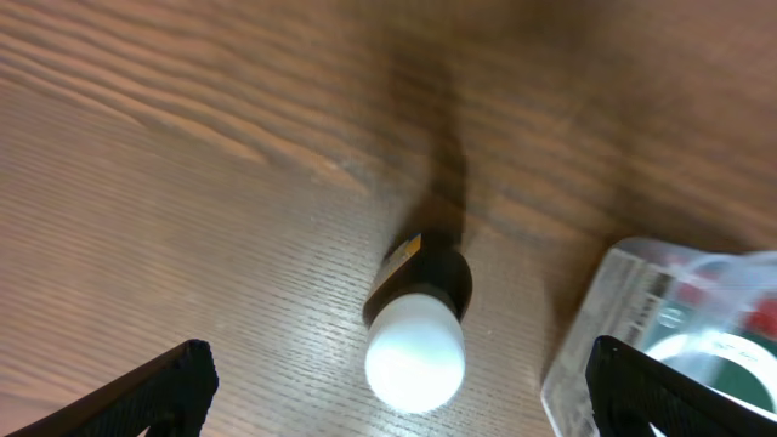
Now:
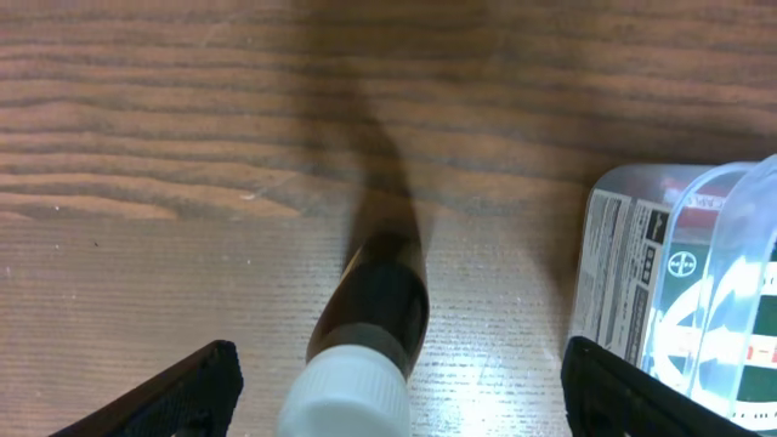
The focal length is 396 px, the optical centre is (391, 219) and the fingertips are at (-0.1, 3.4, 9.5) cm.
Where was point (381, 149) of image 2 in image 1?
[454, 164]
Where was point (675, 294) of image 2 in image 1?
[660, 339]
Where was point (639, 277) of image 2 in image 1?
[634, 320]
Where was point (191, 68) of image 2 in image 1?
[323, 48]
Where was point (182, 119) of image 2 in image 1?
[300, 86]
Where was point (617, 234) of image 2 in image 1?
[625, 286]
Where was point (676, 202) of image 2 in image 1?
[678, 272]
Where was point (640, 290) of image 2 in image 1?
[633, 330]
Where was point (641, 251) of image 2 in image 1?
[642, 301]
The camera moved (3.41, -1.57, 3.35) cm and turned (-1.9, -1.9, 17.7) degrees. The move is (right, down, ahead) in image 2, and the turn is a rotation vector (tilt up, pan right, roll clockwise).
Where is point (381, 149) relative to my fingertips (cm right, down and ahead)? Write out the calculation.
Same point in image 1: (454, 164)
Lens distortion: small
Corrected for the turn = (454, 164) rotated by (1.9, 1.9, -17.7) degrees = (446, 132)
Parallax in x = 446 - 381 = 65 px
Pixels from centre = 446 - 391 = 55 px
Depth = (focal length × move right - pixels from centre × move ahead) / parallax = (396 × 3.41 - 55 × 3.35) / 65 = (1350.36 - 184.25) / 65 = 1166.11 / 65 = 17.9 cm
Right of the camera = (x - centre x) × depth / focal length = (381 - 391) × 17.9 / 396 = -0.5 cm
Down from the camera = (y - centre y) × depth / focal length = (149 - 219) × 17.9 / 396 = -3.2 cm
Offset = (right, down, depth) - fingertips = (-0.5, -3.2, 17.9) - (-0.1, 3.4, 9.5) = (-0.4, -6.6, 8.4) cm
Between the fingers? no
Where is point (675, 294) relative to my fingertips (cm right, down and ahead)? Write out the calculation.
Same point in image 1: (660, 339)
Lens distortion: small
Corrected for the turn = (660, 339) rotated by (1.9, 1.9, -17.7) degrees = (700, 237)
Parallax in y = 237 - 294 = -57 px
Pixels from centre = 237 - 219 = 18 px
Depth = (focal length × move down - pixels from centre × move ahead) / parallax = (396 × (-1.57) - 18 × 3.35) / (-57) = (-621.72 - 60.3) / (-57) = -682.02 / (-57) = 12.0 cm
Right of the camera = (x - centre x) × depth / focal length = (675 - 391) × 12.0 / 396 = 8.6 cm
Down from the camera = (y - centre y) × depth / focal length = (294 - 219) × 12.0 / 396 = 2.3 cm
Offset = (right, down, depth) - fingertips = (8.6, 2.3, 12.0) - (-0.1, 3.4, 9.5) = (8.7, -1.1, 2.5) cm
Between the fingers? no
